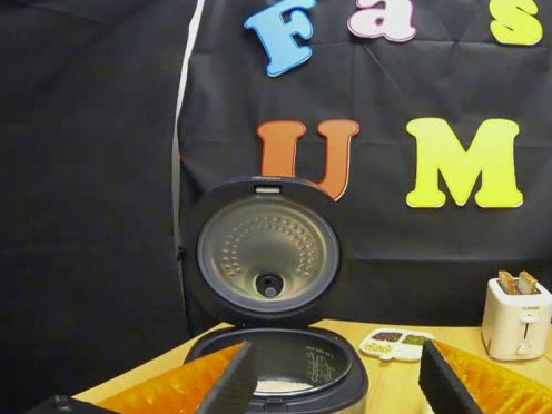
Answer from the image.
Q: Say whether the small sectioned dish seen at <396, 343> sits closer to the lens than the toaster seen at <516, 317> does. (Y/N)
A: N
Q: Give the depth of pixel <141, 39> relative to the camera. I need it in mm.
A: 965 mm
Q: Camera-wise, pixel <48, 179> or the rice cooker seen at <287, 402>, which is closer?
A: The rice cooker seen at <287, 402>
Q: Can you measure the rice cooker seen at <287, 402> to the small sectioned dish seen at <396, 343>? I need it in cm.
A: 47.5 cm
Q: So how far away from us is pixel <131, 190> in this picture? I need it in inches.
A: 40.1 in
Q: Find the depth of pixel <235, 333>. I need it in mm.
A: 468 mm
